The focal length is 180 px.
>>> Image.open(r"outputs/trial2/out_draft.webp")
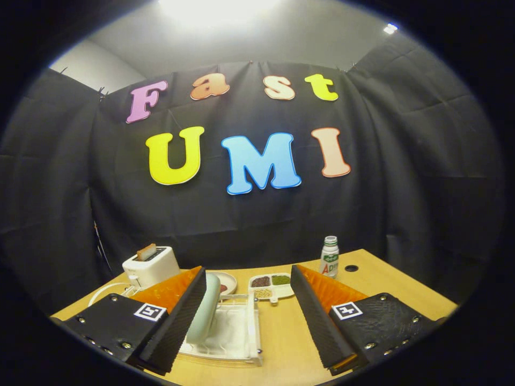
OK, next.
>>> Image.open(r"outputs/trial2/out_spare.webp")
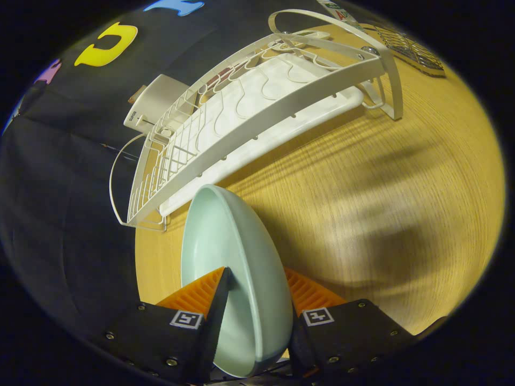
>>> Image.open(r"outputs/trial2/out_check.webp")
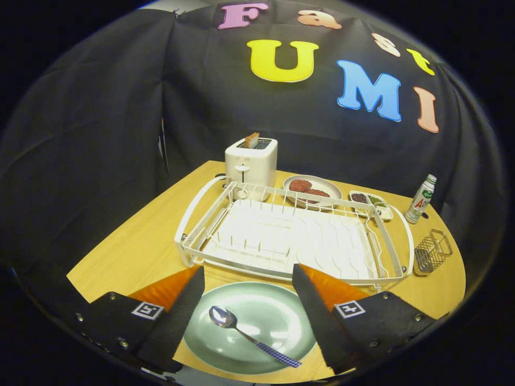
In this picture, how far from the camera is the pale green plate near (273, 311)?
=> About 8.2 inches
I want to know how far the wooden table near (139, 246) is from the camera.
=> About 12.4 inches
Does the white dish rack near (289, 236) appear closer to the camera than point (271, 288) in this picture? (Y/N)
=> N
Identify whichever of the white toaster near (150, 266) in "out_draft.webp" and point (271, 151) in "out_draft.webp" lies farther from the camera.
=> Point (271, 151) in "out_draft.webp"
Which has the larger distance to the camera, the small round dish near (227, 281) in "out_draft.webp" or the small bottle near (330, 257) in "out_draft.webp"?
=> The small round dish
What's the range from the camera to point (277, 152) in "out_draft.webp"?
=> About 33.4 inches
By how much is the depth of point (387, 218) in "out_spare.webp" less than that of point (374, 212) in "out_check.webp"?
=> 10.9 inches
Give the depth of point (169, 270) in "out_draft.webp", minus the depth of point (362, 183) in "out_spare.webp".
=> 15.6 inches
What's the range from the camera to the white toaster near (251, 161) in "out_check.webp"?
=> About 17.2 inches
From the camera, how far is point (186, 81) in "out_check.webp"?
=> About 26.7 inches
